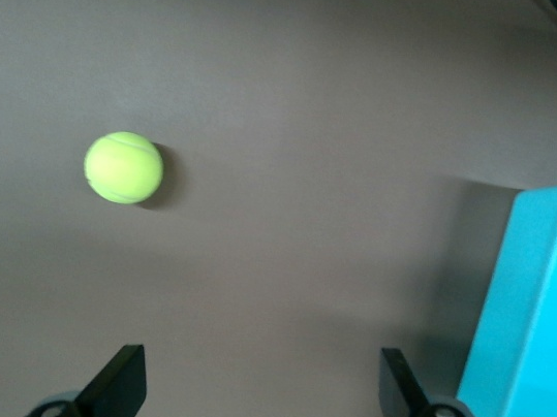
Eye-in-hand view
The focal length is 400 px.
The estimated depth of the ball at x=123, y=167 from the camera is 35.8 cm.
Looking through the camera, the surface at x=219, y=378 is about 41.8 cm away.
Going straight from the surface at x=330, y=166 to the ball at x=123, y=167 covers 19.1 cm.
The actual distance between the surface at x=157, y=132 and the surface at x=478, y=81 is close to 31.8 cm.
